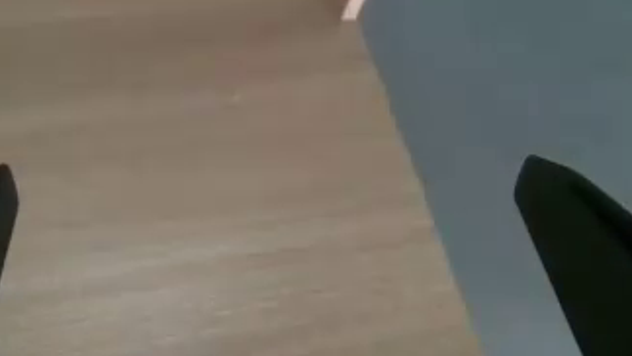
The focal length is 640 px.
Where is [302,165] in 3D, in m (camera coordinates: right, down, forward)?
(-0.014, -0.011, 0.583)

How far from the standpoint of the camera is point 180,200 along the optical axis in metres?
0.531

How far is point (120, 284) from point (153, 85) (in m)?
0.194

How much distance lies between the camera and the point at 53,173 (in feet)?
1.661

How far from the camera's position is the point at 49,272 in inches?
18.41

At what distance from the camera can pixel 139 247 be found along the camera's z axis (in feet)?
1.641

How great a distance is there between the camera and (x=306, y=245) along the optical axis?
54.8 centimetres

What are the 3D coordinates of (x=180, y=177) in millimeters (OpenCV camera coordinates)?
(-116, -1, 542)

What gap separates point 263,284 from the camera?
518 mm

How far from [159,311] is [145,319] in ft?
0.041

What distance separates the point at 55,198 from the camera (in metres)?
0.497

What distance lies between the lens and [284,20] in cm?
65.6

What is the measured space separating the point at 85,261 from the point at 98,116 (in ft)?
0.447

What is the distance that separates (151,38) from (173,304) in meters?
0.261

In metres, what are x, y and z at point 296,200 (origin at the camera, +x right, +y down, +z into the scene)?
(-0.018, 0.020, 0.565)

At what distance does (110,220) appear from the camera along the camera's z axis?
50.3 centimetres

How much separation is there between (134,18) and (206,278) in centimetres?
26.7
